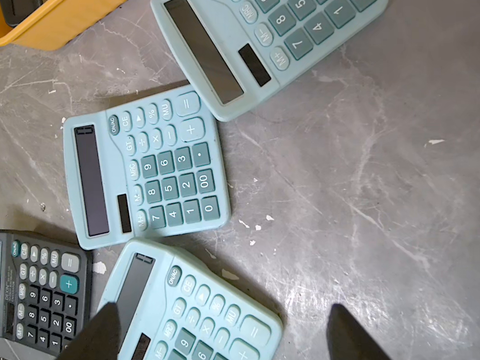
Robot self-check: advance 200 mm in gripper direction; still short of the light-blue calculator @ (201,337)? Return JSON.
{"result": false}
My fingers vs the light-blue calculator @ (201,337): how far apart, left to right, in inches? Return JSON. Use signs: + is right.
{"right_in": -0.4}
